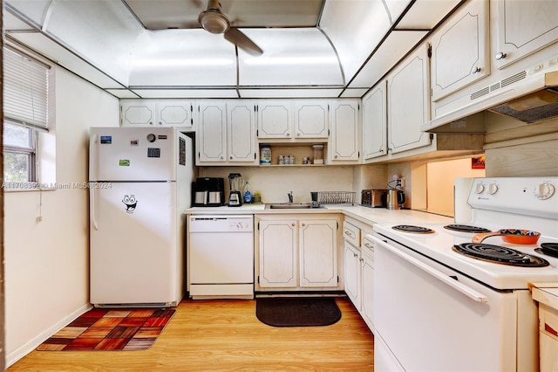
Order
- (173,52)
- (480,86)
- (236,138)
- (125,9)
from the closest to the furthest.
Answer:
(480,86)
(125,9)
(173,52)
(236,138)

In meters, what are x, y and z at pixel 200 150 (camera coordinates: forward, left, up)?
(2.78, 0.92, 0.41)

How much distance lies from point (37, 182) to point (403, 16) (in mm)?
2927

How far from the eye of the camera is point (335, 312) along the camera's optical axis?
86.6 inches

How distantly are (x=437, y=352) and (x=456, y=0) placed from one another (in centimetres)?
176

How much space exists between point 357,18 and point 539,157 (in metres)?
1.46

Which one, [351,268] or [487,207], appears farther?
[351,268]

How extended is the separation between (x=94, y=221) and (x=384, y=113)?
2.88m

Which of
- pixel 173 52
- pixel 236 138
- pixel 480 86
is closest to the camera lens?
pixel 480 86

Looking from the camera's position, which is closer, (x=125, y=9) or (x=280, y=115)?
(x=125, y=9)

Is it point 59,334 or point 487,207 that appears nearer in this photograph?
point 487,207

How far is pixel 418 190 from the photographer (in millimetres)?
2369

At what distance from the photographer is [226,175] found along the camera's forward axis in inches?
122

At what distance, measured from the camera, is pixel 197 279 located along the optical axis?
2426 millimetres

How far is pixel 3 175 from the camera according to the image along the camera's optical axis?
29 cm

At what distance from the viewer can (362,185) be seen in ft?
9.49

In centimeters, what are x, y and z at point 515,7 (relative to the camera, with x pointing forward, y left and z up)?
(103, -102, 77)

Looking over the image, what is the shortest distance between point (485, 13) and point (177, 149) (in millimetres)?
2361

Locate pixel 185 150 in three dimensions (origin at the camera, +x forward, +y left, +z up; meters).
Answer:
(2.54, 1.00, 0.38)

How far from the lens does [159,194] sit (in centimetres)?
224

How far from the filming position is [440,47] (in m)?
1.50

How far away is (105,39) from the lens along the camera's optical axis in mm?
1969

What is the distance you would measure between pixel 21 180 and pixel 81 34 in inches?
47.3
